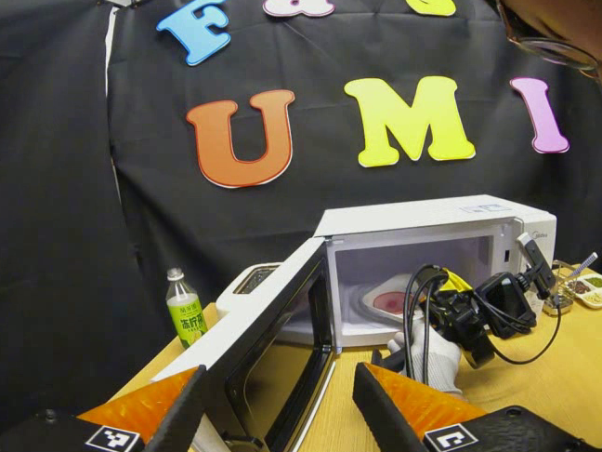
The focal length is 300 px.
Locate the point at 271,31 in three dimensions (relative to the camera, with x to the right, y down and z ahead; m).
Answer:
(-0.078, -0.657, 0.700)

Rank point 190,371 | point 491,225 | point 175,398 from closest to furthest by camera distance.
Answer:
point 175,398 < point 190,371 < point 491,225

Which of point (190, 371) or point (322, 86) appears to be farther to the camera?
point (322, 86)

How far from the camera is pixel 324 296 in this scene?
419 millimetres

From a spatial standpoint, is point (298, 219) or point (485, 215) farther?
point (298, 219)

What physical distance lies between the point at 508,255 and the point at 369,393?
402 millimetres

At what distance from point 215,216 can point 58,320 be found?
21.09 inches

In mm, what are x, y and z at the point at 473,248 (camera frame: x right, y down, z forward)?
(309, 43, 468)

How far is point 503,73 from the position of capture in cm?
64.4

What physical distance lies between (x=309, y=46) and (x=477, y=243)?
72.0 centimetres

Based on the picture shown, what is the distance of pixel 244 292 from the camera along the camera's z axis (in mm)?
442

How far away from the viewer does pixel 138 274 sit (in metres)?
0.742

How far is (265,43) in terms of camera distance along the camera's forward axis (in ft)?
2.323

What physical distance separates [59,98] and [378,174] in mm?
912

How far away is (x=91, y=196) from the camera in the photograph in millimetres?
640

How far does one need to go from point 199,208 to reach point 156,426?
0.734m

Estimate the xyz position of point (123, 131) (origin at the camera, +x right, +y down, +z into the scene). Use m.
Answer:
(-0.520, -0.325, 0.725)

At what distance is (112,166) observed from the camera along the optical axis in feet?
2.340

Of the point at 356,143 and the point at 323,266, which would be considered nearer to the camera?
the point at 323,266

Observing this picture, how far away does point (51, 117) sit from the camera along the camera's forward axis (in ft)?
1.714

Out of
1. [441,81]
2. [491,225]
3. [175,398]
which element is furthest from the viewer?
[441,81]

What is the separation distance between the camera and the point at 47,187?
1.747ft

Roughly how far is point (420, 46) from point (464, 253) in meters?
0.684
